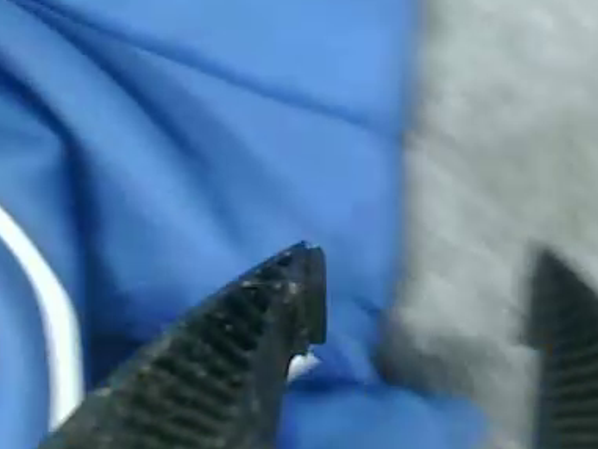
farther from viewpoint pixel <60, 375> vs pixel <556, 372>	pixel <60, 375>
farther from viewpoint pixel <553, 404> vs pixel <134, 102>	pixel <134, 102>
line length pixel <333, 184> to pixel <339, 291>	2.9 cm
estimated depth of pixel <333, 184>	15.6 cm
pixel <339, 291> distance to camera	17.1 cm
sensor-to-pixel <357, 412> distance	17.1 cm
